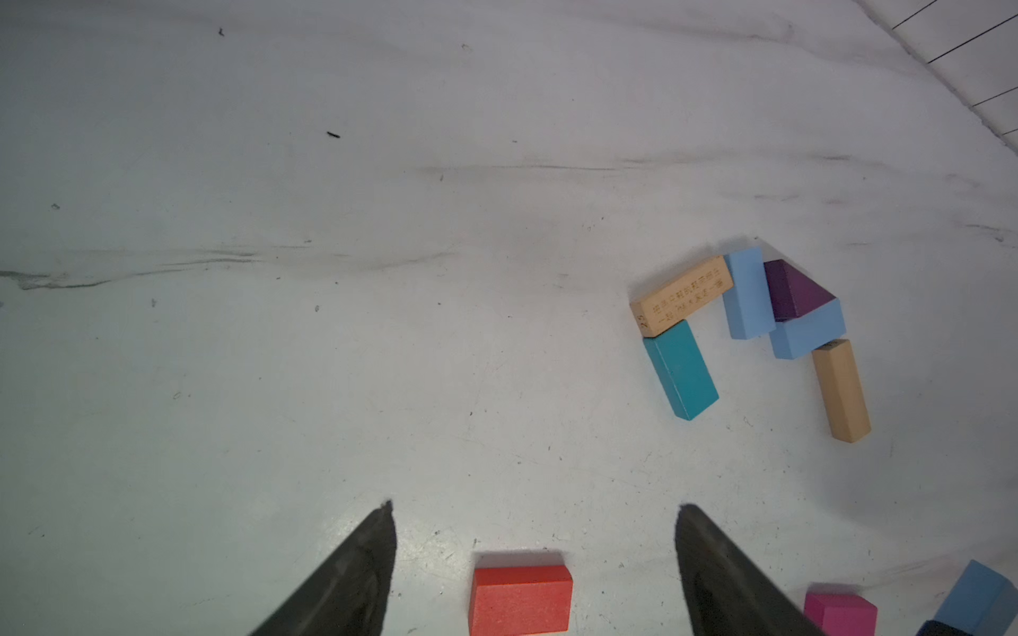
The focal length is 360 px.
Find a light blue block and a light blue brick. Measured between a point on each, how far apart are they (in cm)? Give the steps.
Light blue block: pixel (747, 299), depth ≈ 24.3 cm
Light blue brick: pixel (797, 336), depth ≈ 24.6 cm
Difference in the image plane ≈ 4.3 cm
Depth difference = 24.6 - 24.3 = 0.3 cm
Straight-line distance = sqrt(difference in the image plane^2 + depth difference^2) = sqrt(4.3^2 + 0.3^2) = 4.3 cm
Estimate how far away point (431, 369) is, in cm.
16.7
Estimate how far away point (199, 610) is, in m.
0.172
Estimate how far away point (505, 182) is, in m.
0.212
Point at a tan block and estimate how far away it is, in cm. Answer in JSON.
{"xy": [663, 308], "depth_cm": 21.8}
